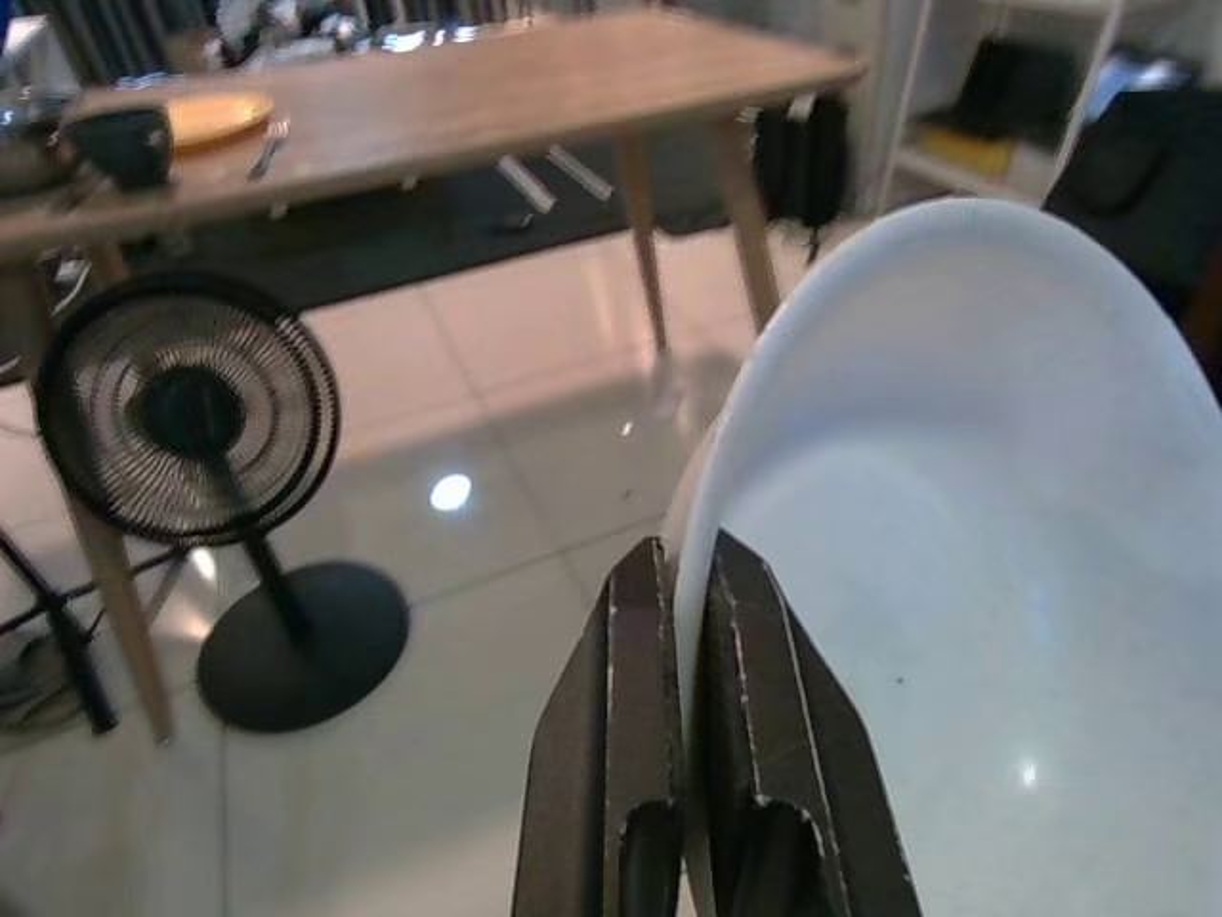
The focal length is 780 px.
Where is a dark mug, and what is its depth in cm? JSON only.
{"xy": [138, 153], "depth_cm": 70.6}
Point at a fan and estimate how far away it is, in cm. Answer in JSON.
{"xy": [188, 402], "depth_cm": 85.4}
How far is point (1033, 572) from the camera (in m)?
0.144
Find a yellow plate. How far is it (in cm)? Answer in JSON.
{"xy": [201, 119], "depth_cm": 85.7}
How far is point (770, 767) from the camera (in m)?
0.066
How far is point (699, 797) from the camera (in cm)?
7.9
